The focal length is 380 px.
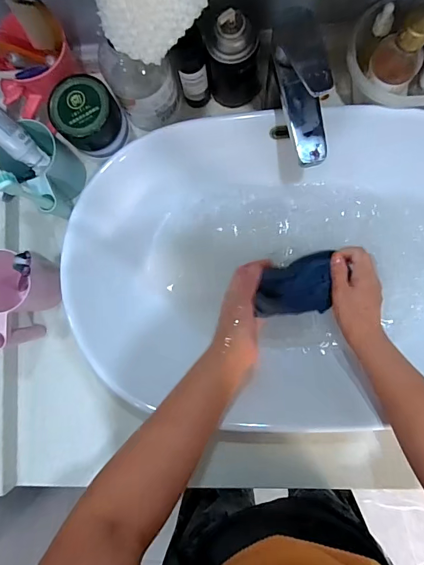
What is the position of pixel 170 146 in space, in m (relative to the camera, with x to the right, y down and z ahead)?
(-0.057, -0.185, 0.510)

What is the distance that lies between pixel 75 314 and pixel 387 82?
18.25 inches

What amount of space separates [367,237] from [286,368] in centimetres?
22.3

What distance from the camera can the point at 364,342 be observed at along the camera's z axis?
0.451 m

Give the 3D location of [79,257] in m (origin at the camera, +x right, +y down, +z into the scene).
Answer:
(-0.169, -0.032, 0.480)

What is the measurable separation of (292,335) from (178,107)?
0.363 metres

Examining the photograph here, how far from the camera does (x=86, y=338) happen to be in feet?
1.579

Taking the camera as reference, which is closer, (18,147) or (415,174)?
(18,147)

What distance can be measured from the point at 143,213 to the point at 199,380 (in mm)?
253

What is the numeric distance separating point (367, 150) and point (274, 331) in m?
0.285

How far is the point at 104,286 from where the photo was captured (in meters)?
0.506

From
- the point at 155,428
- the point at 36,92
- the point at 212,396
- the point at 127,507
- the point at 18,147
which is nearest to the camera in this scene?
the point at 127,507

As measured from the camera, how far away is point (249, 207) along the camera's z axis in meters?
0.553

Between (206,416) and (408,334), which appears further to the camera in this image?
(408,334)

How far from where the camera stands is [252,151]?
0.523 m

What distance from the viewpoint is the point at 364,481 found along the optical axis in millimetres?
484

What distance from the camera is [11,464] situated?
515 millimetres

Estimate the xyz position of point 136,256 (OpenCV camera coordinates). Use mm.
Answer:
(-107, -37, 534)

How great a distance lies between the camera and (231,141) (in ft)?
1.705

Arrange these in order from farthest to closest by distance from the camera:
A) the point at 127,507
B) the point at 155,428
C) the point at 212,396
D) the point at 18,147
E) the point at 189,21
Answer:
the point at 18,147
the point at 212,396
the point at 155,428
the point at 127,507
the point at 189,21

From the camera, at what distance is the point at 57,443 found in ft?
1.721

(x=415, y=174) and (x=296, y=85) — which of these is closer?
(x=296, y=85)

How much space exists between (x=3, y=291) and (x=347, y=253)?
1.479 feet
